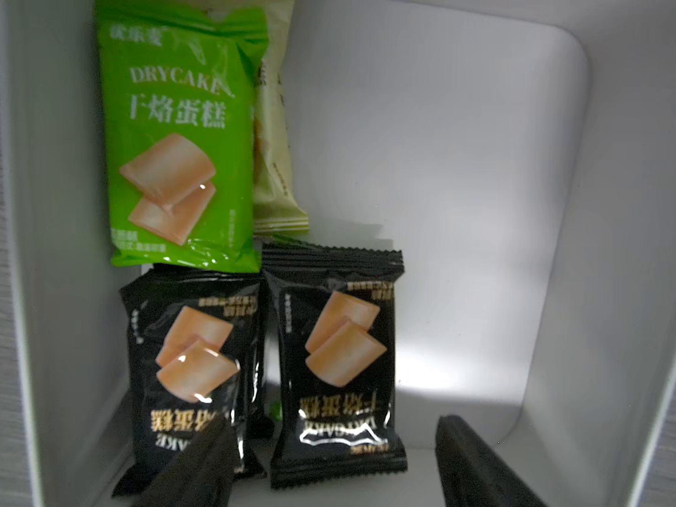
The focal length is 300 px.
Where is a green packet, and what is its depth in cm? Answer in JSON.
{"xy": [181, 55], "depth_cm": 9.1}
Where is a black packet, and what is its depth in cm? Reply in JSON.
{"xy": [338, 438], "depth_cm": 11.6}
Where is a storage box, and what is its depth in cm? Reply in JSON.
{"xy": [514, 139], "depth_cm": 13.1}
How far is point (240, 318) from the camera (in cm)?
10.7
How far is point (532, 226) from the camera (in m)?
0.14
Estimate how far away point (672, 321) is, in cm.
9.1
